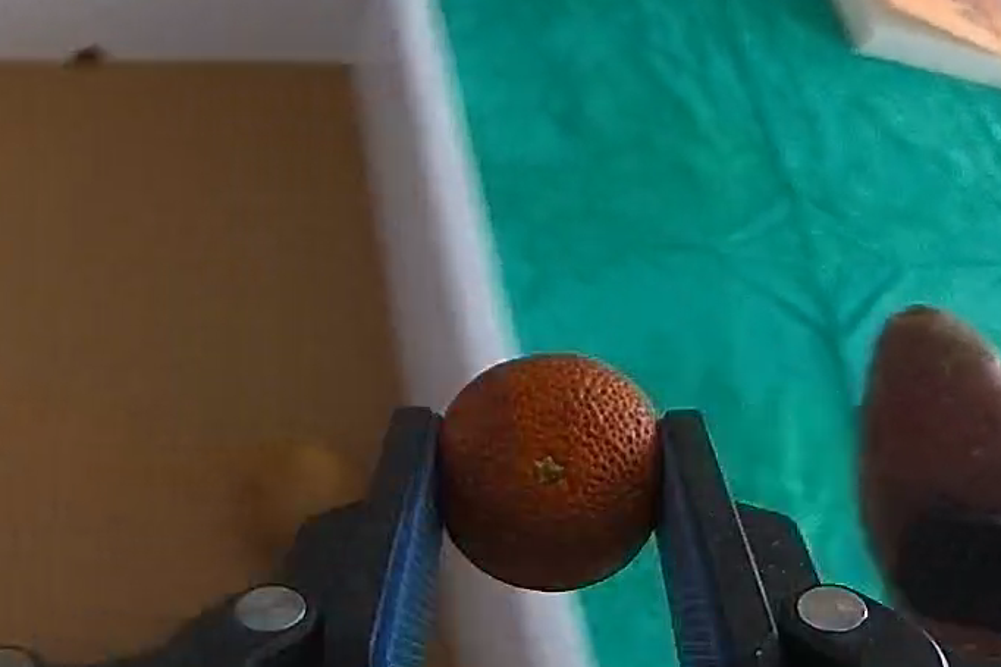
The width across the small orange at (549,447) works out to 0.03m.
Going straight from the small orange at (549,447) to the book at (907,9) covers 0.64m.
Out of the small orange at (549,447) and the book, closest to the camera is the small orange.
